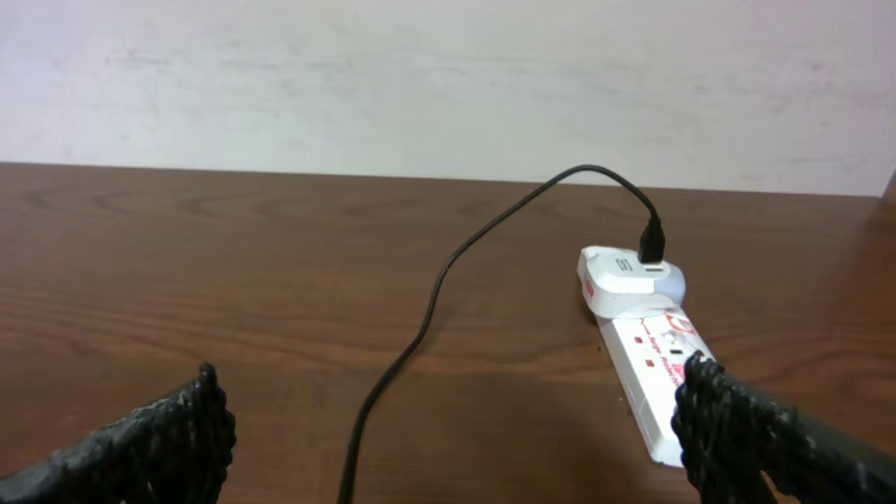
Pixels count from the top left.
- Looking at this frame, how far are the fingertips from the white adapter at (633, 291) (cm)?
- ~26.8 cm
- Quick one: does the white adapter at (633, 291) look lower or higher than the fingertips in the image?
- higher
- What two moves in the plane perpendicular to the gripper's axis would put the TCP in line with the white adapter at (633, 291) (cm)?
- right by 13.5 cm, down by 9.2 cm
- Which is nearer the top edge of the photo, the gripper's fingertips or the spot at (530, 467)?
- the gripper's fingertips
